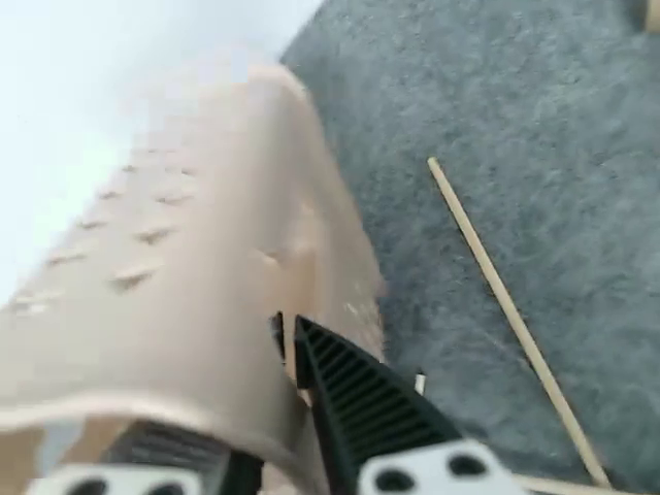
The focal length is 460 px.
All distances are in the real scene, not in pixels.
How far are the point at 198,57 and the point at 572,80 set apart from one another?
239mm

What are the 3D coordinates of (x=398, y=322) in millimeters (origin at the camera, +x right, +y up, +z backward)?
(39, -40, -262)

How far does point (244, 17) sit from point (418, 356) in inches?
9.99

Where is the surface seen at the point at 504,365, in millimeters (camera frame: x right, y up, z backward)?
(88, -58, -236)

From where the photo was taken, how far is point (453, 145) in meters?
0.260

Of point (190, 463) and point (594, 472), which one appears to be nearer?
point (190, 463)

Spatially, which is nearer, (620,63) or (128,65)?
(620,63)

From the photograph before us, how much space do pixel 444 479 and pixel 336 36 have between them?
0.289 metres

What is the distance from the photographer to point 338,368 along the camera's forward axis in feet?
0.333

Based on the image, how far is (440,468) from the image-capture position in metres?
0.072

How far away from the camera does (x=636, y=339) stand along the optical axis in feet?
0.699

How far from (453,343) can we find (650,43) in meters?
0.177

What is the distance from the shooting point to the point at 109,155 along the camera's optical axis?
0.346 m

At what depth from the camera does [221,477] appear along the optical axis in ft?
0.247

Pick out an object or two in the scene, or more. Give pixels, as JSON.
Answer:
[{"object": "tan paper cup", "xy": [205, 278]}]

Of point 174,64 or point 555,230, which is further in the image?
point 174,64

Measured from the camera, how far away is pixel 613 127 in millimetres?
228

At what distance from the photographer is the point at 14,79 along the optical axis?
27.5 cm
